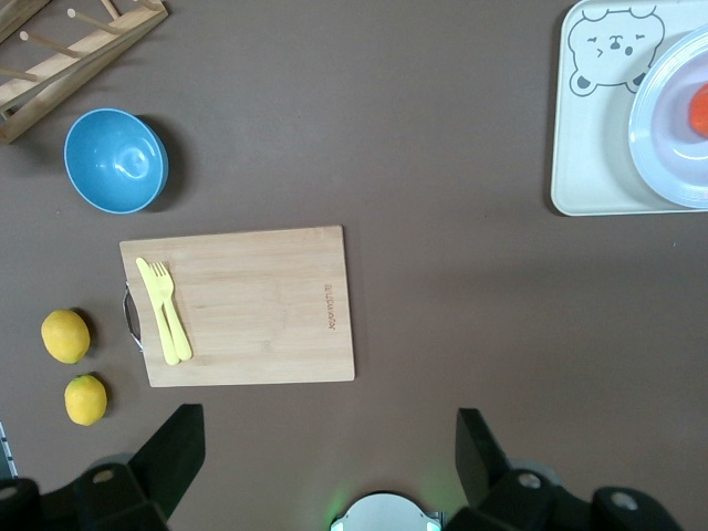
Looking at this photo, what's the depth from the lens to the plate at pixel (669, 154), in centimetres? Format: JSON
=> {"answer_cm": 56.2}
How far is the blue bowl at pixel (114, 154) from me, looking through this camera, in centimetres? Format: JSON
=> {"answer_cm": 59.3}
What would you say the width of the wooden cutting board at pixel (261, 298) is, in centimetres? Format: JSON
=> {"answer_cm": 32.4}
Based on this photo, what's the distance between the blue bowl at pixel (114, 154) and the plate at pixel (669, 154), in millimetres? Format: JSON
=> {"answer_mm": 753}
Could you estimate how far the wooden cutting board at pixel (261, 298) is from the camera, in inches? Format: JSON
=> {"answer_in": 25.1}
